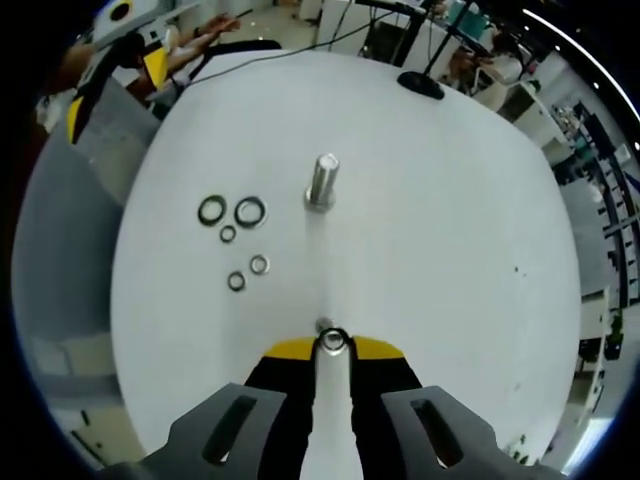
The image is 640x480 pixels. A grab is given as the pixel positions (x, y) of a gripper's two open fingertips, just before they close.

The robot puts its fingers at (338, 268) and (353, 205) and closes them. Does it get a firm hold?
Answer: No

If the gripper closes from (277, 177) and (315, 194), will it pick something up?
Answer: No

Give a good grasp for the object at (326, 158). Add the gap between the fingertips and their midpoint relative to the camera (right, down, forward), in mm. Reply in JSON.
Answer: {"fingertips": [[288, 178], [355, 189]], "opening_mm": 61, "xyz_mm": [-4, -54, 183]}

